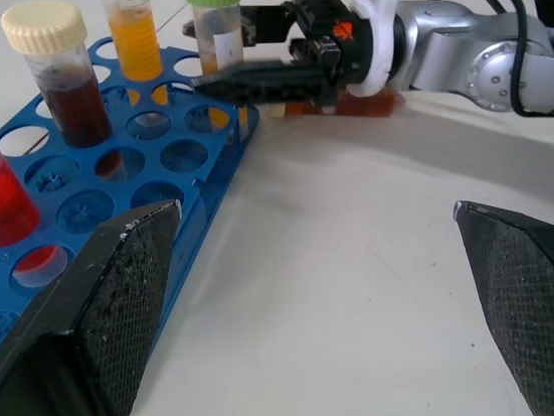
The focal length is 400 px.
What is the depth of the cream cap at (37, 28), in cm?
17.7
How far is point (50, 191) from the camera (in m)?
0.212
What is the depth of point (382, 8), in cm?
23.4
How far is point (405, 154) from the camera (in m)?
0.312
